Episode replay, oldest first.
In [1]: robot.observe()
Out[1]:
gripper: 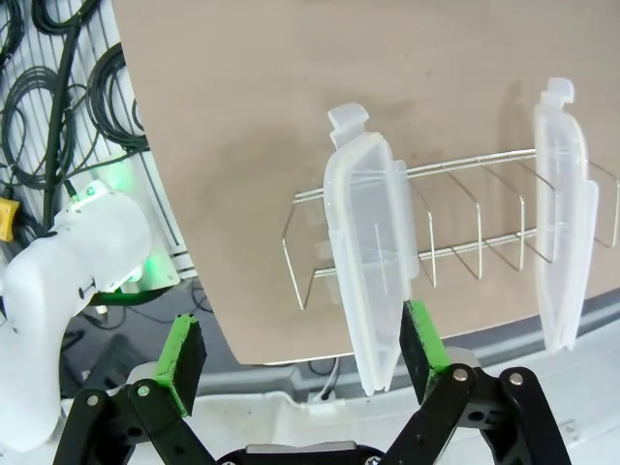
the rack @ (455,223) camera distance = 34.6 centimeters
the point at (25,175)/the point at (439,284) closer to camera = the point at (439,284)
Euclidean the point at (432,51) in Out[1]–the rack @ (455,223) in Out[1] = 17.4 centimeters
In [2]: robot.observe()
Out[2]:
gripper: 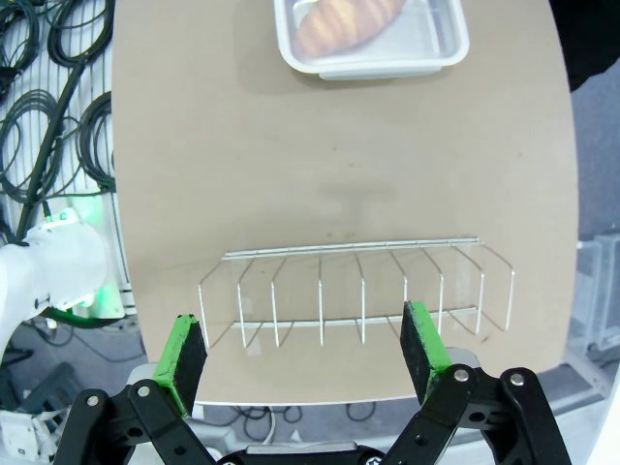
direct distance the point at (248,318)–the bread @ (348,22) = 37.3 centimeters
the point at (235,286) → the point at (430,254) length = 23.4 centimeters
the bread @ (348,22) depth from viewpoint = 35.1 centimeters
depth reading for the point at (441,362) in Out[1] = 9.8 centimeters
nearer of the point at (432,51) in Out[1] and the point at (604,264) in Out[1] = the point at (432,51) in Out[1]
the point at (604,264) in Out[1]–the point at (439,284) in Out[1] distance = 23.0 centimeters
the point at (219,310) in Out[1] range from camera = 42.6 centimeters
